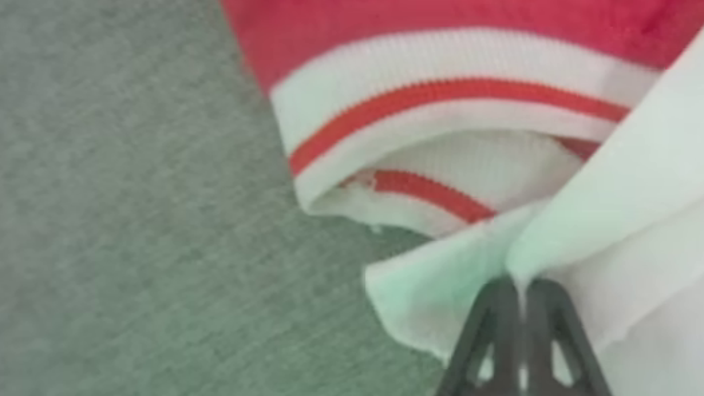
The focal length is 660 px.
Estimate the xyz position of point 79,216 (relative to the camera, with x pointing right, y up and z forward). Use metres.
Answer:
(-0.049, -0.003, 0.139)

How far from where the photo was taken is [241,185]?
13.4cm

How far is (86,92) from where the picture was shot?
0.468 ft

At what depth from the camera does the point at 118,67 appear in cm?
14.2

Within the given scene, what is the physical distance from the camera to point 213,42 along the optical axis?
0.455ft

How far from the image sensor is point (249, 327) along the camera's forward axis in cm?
13.1

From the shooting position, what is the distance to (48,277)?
138mm

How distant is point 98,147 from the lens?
14.1 centimetres

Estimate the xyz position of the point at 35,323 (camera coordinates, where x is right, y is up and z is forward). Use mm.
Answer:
(-56, -23, 137)

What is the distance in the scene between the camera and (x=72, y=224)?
139 mm

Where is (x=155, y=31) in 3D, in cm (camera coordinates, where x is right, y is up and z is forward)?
(-3.7, 3.3, 14.2)

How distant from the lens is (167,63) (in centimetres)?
14.1
